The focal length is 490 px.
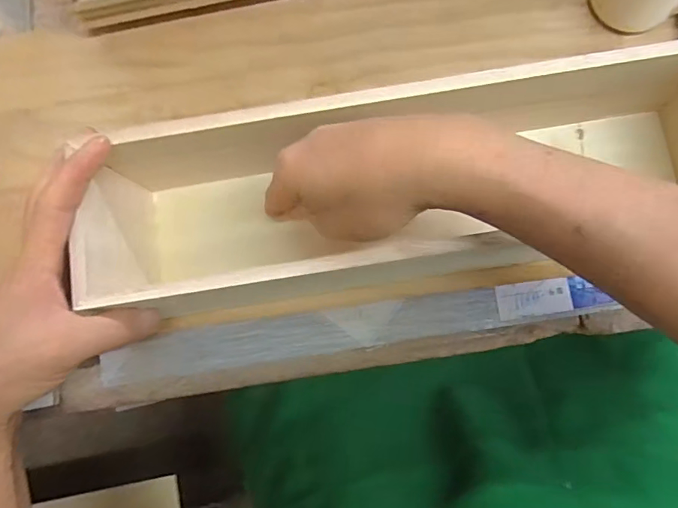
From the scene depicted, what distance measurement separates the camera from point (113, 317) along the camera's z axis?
280 millimetres

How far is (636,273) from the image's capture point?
0.596ft

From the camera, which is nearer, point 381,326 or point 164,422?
point 381,326

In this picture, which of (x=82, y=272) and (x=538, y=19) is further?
(x=538, y=19)

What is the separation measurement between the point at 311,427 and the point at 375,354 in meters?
0.141

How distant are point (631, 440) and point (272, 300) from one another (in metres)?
0.318

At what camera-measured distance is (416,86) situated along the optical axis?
10.68 inches

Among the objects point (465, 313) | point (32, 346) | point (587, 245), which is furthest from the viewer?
point (465, 313)

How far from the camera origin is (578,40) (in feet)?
1.205

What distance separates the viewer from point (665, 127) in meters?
0.326

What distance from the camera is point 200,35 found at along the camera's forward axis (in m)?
0.403

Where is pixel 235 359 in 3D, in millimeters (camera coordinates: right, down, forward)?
(-76, 79, 372)

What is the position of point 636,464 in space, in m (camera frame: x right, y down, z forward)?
(0.243, 0.172, 0.381)

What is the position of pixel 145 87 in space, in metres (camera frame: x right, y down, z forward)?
(-0.151, -0.131, 0.396)

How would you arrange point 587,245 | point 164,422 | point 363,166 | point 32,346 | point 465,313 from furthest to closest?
point 164,422 → point 465,313 → point 32,346 → point 363,166 → point 587,245

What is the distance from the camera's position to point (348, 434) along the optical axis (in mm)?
451

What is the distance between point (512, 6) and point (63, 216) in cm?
34.9

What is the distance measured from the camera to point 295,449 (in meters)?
0.436

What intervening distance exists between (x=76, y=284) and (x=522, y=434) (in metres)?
0.375

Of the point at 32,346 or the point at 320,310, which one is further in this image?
the point at 320,310

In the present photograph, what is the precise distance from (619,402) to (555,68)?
0.306m

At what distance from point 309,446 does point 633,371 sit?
0.979ft

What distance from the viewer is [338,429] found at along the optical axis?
0.455 metres
